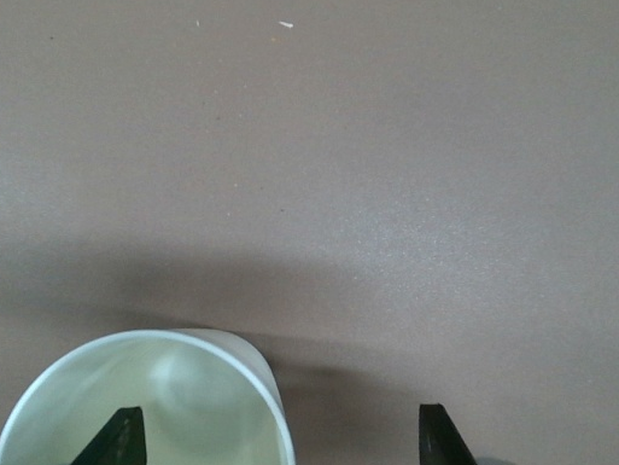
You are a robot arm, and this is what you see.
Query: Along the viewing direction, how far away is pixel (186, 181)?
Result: Approximately 199 mm
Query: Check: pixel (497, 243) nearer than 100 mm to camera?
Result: No
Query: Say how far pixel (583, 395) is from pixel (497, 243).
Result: Approximately 73 mm
